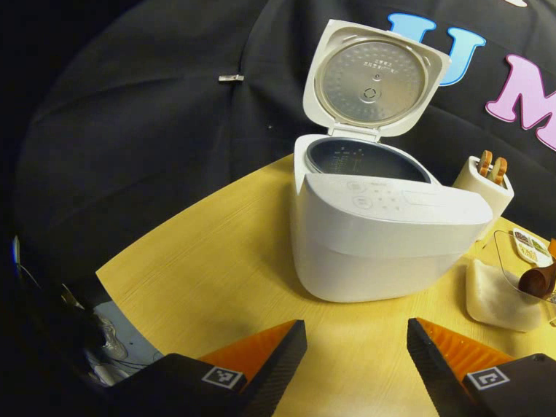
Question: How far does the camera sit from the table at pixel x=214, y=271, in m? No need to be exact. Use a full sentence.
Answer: Judging by eye, the table at pixel x=214, y=271 is 0.33 metres from the camera.

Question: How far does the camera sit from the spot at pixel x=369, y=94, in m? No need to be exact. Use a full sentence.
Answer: Judging by eye, the spot at pixel x=369, y=94 is 0.35 metres from the camera.

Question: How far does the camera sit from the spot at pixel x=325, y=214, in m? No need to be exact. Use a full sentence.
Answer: Judging by eye, the spot at pixel x=325, y=214 is 0.18 metres from the camera.

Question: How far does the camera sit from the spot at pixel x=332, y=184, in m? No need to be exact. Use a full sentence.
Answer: Judging by eye, the spot at pixel x=332, y=184 is 0.19 metres from the camera.

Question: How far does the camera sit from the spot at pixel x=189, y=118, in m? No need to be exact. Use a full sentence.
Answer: Judging by eye, the spot at pixel x=189, y=118 is 0.76 metres from the camera.

